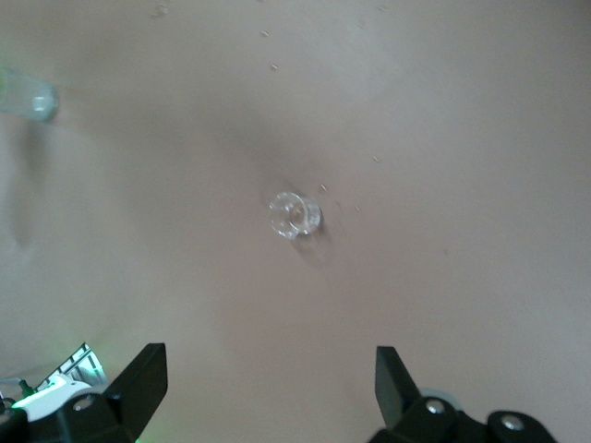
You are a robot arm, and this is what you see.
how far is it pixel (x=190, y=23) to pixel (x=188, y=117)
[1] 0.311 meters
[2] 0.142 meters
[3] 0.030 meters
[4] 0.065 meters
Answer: 2
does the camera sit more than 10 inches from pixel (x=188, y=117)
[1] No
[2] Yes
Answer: 2
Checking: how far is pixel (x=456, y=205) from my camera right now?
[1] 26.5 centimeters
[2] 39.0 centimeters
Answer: 2
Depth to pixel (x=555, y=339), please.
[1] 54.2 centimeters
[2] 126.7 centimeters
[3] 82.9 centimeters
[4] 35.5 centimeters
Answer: 4
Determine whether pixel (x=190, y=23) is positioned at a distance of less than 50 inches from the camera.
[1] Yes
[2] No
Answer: 1
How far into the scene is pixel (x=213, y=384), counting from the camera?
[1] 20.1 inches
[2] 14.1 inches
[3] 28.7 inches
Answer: 1
